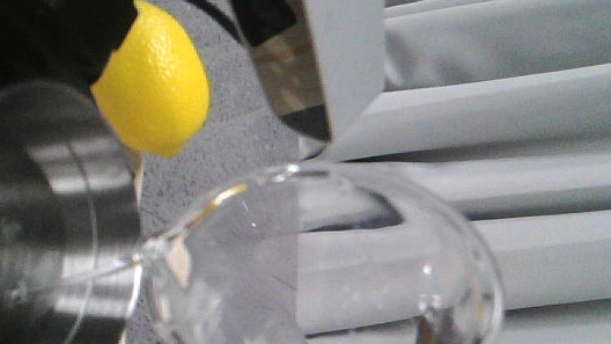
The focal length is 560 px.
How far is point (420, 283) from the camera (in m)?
0.115
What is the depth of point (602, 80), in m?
0.599
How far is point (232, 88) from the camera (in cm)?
55.0
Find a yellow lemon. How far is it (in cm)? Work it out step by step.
Location: (151, 92)
Edge pixels: (127, 145), (185, 30)
Span in pixels = √((185 − 127)² + (145 − 30)²) = 129 px
True span ≈ 7.2 cm
Depth = focal length × true span ÷ span in pixels = 560 × 7.2 ÷ 129 = 31.3 cm
